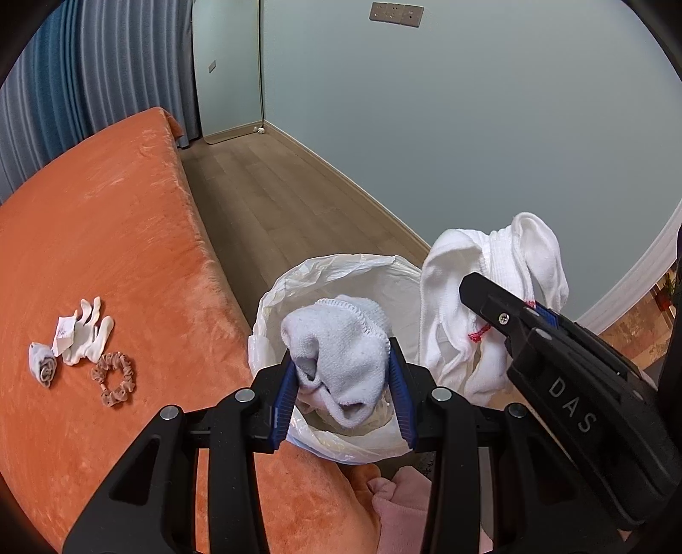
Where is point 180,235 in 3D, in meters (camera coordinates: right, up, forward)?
(-0.274, 0.069, 0.383)

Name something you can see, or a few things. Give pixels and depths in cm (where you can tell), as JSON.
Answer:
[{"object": "white-lined bin", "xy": [341, 273], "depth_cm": 34.3}, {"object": "small white glove", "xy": [88, 337]}, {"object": "paper tag", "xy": [64, 337]}, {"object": "wood floor", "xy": [273, 200], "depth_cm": 122.4}, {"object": "rolled grey sock", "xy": [43, 365]}, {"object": "orange plush bed", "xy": [107, 222]}]

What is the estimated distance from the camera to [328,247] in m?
1.077

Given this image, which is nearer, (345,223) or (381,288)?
(381,288)

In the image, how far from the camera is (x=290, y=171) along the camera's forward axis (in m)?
1.408

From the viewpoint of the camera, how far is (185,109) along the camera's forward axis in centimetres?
131.7

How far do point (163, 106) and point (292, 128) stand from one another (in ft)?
3.144

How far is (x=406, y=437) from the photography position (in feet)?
0.226

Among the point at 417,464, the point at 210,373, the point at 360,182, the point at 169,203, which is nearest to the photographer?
the point at 210,373

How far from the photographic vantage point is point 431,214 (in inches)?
38.39

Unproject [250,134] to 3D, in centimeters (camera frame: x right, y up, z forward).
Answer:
(-69.9, 109.2, 171.9)

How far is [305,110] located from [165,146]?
952 mm

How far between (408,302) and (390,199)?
2.771ft

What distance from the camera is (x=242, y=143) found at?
161.5cm

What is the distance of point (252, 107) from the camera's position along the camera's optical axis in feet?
5.381

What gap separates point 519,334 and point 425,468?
578mm

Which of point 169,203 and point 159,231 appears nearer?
point 159,231

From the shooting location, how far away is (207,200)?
3.855 feet
